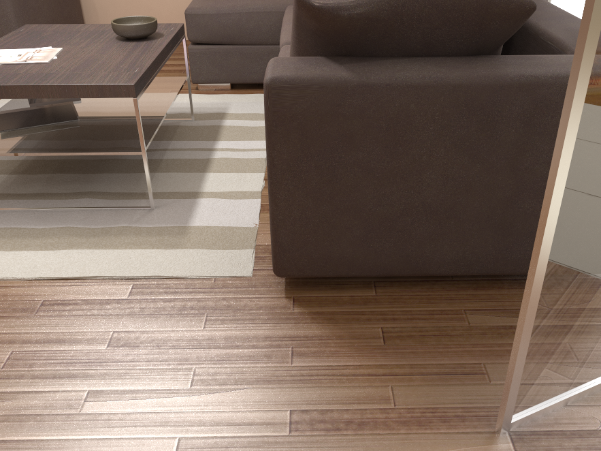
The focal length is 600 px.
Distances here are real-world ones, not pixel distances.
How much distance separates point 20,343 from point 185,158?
4.67ft

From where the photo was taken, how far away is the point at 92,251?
235 centimetres

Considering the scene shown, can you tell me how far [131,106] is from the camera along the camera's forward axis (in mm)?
3020

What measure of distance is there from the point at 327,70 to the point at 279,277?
778 millimetres

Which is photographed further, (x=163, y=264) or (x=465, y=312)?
(x=163, y=264)

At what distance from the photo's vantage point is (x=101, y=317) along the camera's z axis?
201cm

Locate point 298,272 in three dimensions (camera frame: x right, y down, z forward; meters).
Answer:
(-0.01, 0.16, 2.06)

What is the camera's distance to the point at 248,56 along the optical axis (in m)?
3.98

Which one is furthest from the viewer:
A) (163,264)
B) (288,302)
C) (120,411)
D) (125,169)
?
(125,169)

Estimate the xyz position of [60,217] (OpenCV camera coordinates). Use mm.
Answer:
(-1019, -33, 2602)

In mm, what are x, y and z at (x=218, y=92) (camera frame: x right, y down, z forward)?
(-551, -892, 4078)

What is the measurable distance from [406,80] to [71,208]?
5.30 ft

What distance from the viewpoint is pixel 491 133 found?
1.80 m

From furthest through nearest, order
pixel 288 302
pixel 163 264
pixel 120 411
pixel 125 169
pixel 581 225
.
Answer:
pixel 125 169
pixel 163 264
pixel 288 302
pixel 120 411
pixel 581 225

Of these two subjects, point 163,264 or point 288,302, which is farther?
point 163,264

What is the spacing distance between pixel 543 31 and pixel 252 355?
5.16 feet

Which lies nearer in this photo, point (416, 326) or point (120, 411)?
point (120, 411)

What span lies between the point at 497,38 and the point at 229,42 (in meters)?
2.42

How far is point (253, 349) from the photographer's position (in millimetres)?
1859

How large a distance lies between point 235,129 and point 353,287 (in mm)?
1637

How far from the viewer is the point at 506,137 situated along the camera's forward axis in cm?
181

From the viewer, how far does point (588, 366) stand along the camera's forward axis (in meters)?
1.60

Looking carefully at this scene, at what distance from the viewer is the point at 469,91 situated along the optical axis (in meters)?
1.74
